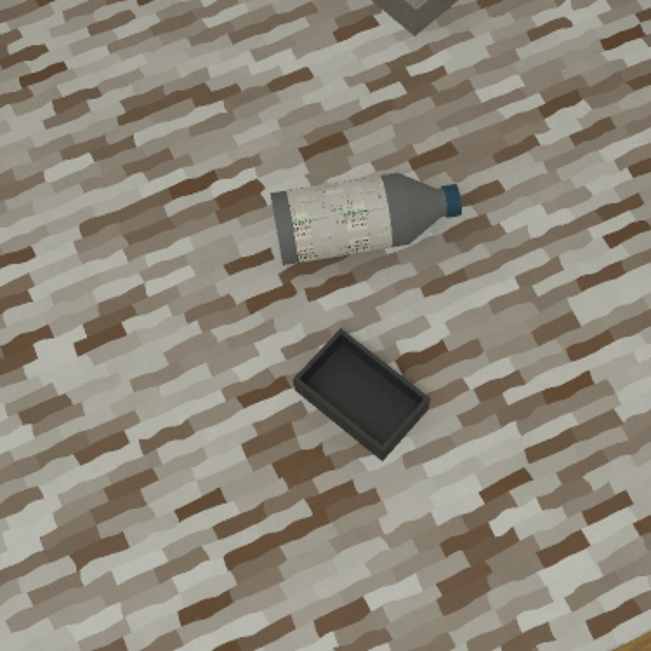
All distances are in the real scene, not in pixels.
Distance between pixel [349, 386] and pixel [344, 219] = 0.149 m
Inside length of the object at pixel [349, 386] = 0.096 m
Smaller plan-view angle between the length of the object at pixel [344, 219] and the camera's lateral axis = 10°
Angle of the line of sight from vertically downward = 24°
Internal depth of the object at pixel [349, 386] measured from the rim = 0.025 m
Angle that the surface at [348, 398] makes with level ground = 0°
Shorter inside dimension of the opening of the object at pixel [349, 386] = 0.057 m
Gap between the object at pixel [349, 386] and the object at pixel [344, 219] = 0.073 m
